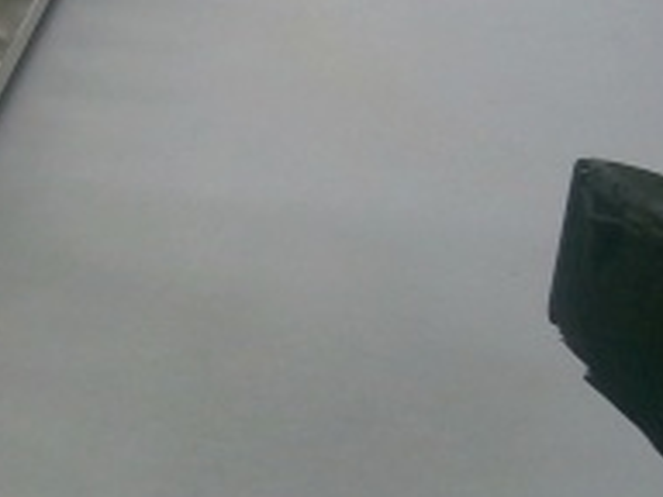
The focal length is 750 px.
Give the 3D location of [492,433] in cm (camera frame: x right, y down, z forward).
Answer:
(3.4, 4.0, 17.3)

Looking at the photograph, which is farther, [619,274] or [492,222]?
[492,222]

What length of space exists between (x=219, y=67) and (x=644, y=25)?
0.464ft

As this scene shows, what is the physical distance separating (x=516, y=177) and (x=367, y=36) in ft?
0.242

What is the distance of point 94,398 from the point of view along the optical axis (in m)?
0.166

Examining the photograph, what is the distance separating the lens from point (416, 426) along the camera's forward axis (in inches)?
6.76

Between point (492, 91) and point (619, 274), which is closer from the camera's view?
point (619, 274)

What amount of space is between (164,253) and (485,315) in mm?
81

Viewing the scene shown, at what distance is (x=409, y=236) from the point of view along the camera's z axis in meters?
0.204

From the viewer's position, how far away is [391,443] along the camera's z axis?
16.8 centimetres

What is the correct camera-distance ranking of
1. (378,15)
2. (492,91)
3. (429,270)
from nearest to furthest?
(429,270) → (492,91) → (378,15)

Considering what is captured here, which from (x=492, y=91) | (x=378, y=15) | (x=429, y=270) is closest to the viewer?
(x=429, y=270)

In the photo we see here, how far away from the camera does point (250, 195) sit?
0.680 ft

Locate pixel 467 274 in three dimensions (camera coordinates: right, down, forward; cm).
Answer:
(3.3, 0.6, 19.8)

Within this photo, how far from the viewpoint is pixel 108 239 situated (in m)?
0.193

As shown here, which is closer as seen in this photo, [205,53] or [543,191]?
[543,191]

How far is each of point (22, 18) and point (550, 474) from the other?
0.651 ft

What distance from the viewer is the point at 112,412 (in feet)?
0.540

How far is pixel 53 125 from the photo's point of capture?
0.216 meters

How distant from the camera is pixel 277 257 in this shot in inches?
7.70

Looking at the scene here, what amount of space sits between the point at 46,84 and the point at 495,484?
171 millimetres

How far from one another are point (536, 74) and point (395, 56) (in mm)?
44

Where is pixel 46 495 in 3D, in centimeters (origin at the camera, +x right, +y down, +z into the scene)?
(-6.0, 5.2, 15.2)
